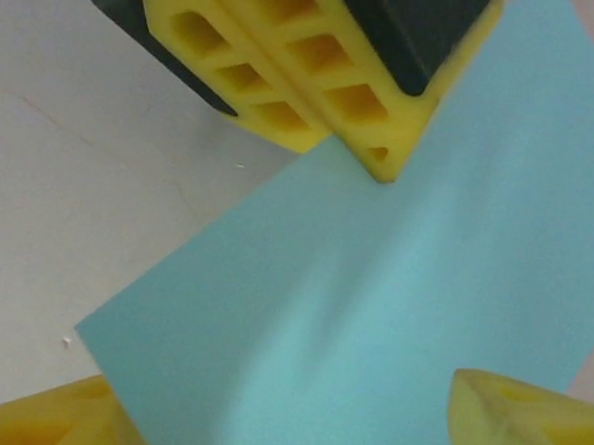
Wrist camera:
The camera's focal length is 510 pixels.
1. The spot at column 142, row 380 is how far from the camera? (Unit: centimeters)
Measured from the camera, the spot at column 142, row 380 is 8.4 centimeters away.
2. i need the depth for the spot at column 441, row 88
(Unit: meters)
The spot at column 441, row 88 appears at a camera distance of 0.080 meters.
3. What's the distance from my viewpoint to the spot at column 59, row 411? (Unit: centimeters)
In this image, the depth of the spot at column 59, row 411 is roughly 7.4 centimeters.
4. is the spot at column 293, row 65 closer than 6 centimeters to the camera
No.
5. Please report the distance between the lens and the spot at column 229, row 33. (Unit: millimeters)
The camera sees the spot at column 229, row 33 at a depth of 82 millimeters.
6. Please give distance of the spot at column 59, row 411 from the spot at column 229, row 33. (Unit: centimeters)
distance from the spot at column 59, row 411 to the spot at column 229, row 33 is roughly 6.3 centimeters
